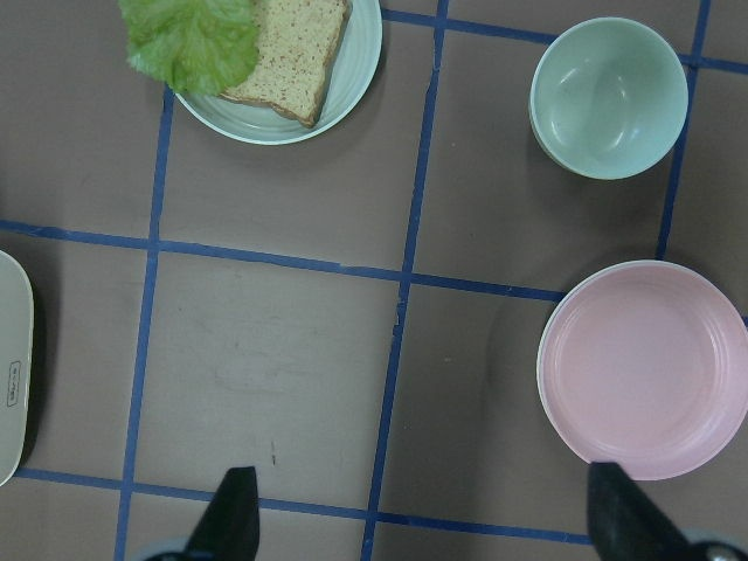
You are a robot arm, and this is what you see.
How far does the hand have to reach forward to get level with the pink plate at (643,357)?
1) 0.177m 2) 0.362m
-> 2)
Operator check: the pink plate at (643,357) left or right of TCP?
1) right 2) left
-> 1)
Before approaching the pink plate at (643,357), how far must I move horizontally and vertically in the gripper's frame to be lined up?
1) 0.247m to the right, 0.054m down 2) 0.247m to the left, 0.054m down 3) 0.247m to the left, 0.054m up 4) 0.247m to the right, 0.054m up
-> 1)
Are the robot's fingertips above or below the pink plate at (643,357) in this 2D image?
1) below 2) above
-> 1)
